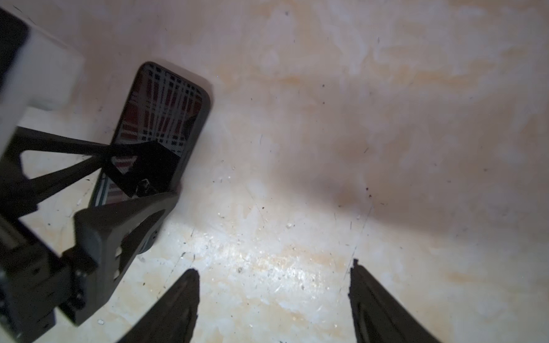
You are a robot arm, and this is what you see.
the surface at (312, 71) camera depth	15.8cm
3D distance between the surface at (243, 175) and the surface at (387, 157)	11.1cm
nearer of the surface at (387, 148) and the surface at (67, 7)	The surface at (387, 148)
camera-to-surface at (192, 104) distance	17.5cm
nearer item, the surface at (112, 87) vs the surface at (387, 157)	The surface at (387, 157)
